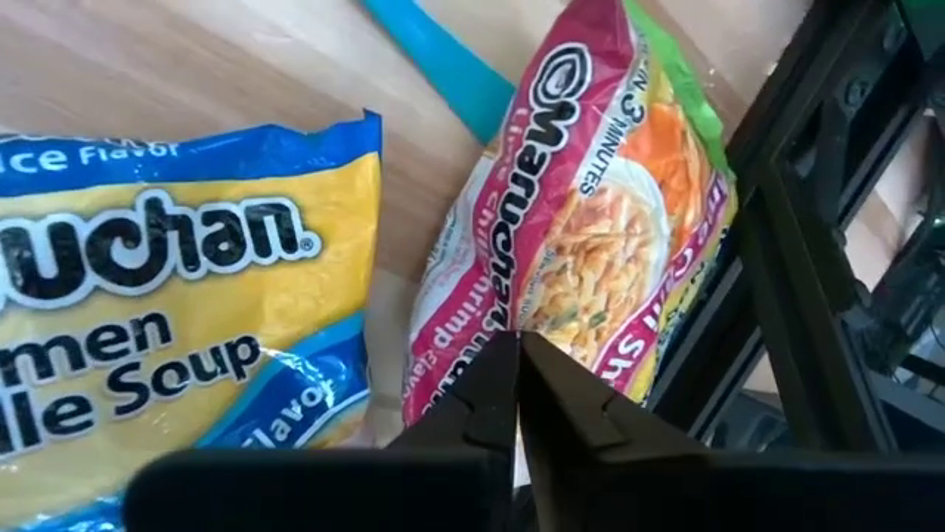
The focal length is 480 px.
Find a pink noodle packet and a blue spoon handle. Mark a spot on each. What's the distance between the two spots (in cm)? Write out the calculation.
Pink noodle packet: pixel (606, 235), depth ≈ 11.2 cm
Blue spoon handle: pixel (442, 67), depth ≈ 12.4 cm
Offset in the image plane ≈ 5.9 cm
Depth offset = 12.4 - 11.2 = 1.2 cm
Total distance = √(offset in the image plane² + depth offset²) = √(5.9² + 1.2²) = 6.0 cm
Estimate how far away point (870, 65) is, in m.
0.17
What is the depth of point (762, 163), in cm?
17.4
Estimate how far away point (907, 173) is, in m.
0.26
